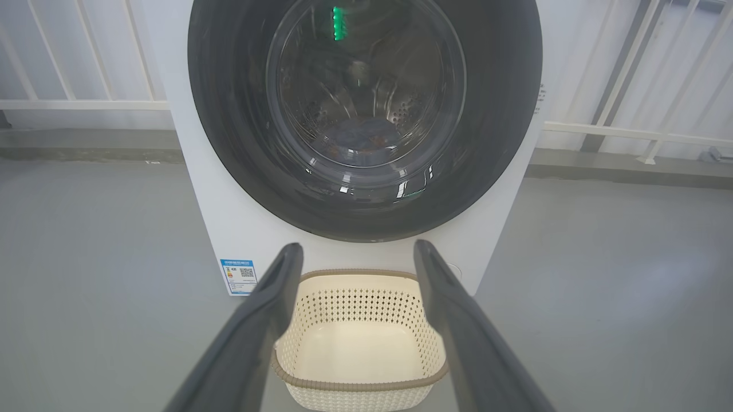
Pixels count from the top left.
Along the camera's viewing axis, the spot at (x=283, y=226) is 51 cm out.
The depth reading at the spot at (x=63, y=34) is 82 cm.
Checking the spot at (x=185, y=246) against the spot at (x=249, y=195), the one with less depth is the spot at (x=249, y=195).
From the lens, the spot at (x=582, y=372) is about 52 cm away.
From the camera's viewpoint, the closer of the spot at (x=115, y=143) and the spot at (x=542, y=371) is the spot at (x=542, y=371).
